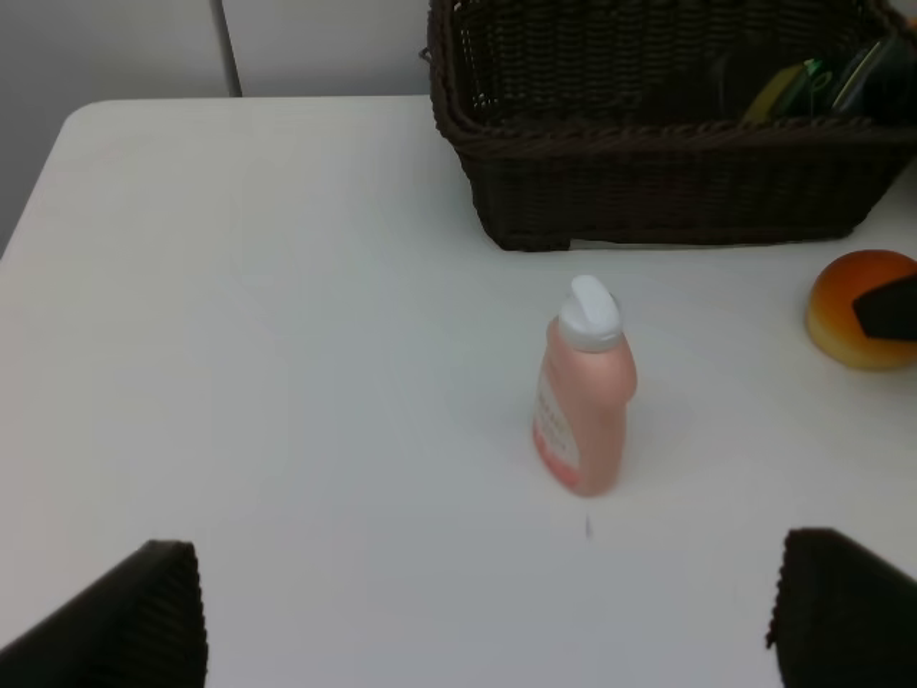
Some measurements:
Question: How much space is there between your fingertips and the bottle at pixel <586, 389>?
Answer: approximately 9.8 in

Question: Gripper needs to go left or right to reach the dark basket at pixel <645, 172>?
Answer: right

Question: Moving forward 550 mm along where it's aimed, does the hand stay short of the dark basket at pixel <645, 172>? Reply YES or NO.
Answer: NO

